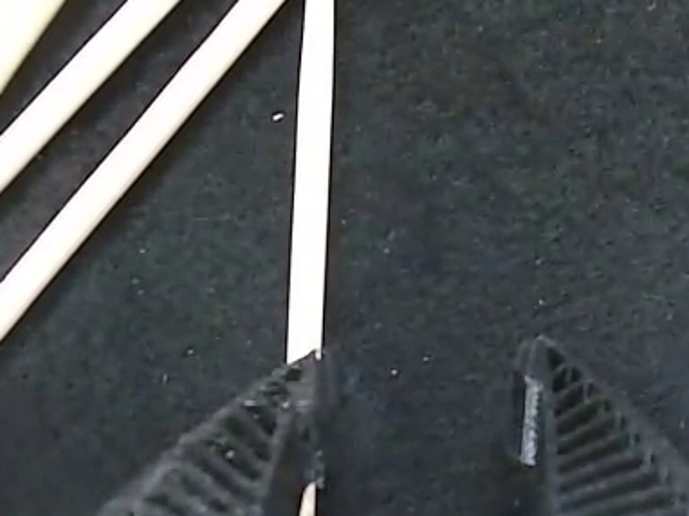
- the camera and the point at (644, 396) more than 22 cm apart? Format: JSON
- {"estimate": false}
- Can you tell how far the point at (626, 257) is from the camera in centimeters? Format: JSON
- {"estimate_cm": 13.8}
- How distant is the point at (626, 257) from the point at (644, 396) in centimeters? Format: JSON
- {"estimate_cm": 2.4}
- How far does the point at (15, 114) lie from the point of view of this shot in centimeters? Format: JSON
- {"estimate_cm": 14.6}
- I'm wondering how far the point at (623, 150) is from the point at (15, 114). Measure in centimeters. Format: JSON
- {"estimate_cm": 10.5}
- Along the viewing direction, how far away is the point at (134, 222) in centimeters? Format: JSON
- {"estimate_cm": 14.3}
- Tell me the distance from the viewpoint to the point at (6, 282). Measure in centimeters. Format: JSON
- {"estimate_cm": 14.3}
